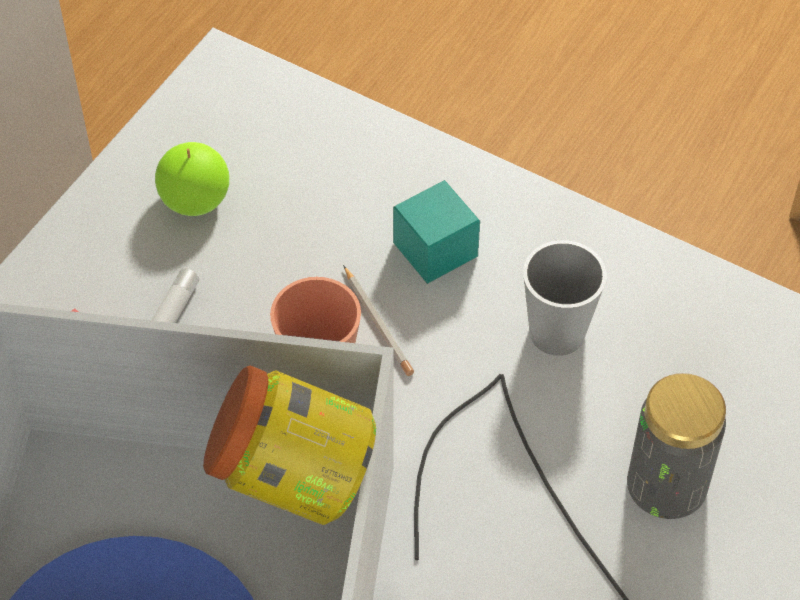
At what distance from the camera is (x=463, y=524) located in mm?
1428

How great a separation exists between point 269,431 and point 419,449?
0.879 ft

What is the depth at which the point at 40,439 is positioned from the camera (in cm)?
146.8

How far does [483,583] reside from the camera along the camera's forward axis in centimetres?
139.9

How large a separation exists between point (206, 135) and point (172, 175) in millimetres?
106

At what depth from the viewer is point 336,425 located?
1239mm

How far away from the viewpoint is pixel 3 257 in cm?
198.9

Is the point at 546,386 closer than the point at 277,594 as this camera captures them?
No

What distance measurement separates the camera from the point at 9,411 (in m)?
1.41

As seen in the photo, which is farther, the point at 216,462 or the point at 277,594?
the point at 277,594

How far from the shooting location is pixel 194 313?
154.2cm

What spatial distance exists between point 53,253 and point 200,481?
0.27 metres

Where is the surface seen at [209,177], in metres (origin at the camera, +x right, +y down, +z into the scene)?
(-0.162, -0.104, 1.562)

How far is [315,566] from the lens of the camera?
4.605 feet

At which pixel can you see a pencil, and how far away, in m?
(379, 323), 1.528 m

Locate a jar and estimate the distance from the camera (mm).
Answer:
[290,444], 1225 mm

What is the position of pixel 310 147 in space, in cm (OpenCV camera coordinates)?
(-8.0, -13.7, 164.7)

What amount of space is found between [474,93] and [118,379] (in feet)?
3.98

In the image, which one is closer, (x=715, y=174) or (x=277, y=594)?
(x=277, y=594)
